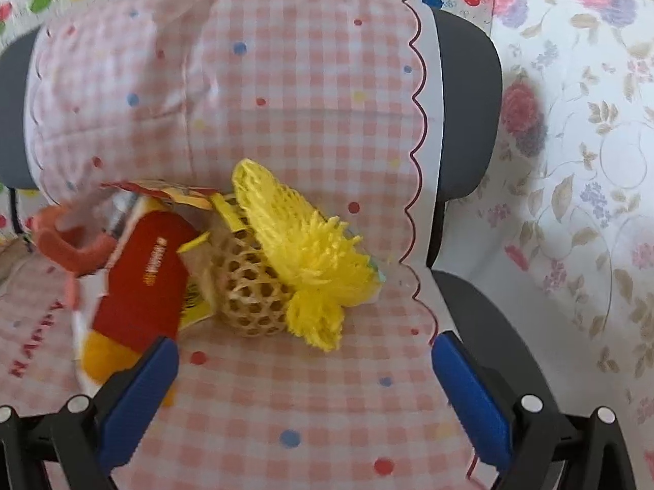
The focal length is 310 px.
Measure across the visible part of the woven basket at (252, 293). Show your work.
True size ≈ 9.3 cm
Opposite edges: (242, 230), (261, 335)
Size in the image = √((261 − 242)² + (335 − 230)²) = 107 px
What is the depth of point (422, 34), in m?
0.30
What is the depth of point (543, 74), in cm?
36.9
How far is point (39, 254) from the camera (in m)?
0.34
